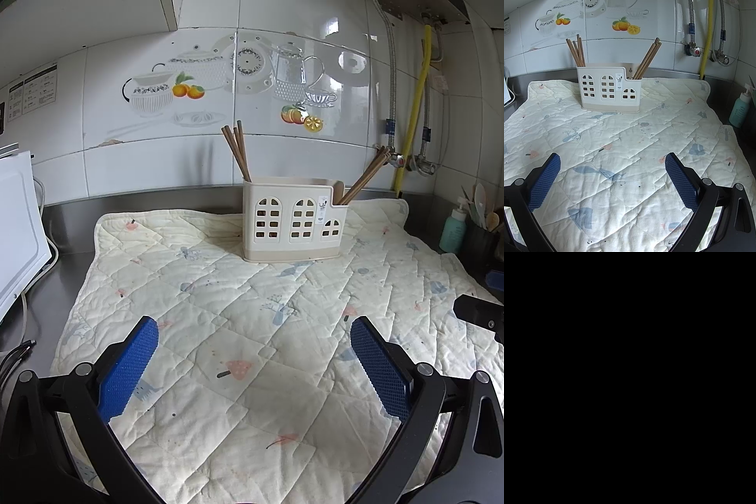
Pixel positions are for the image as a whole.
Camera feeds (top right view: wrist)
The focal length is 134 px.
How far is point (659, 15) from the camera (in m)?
0.349
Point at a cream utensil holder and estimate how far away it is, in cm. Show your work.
Position in the image: (609, 87)
Edge pixels: (579, 88), (640, 89)
Size in the image = sqrt((640 - 579)^2 + (89 - 88)^2) = 61 px
Real size ≈ 18.4 cm
Depth = focal length * real size / size in the image = 134 * 18.4 / 61 = 40.4 cm
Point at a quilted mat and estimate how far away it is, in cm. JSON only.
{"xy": [612, 143], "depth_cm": 30.5}
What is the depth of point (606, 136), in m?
0.325
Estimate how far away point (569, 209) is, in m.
0.173
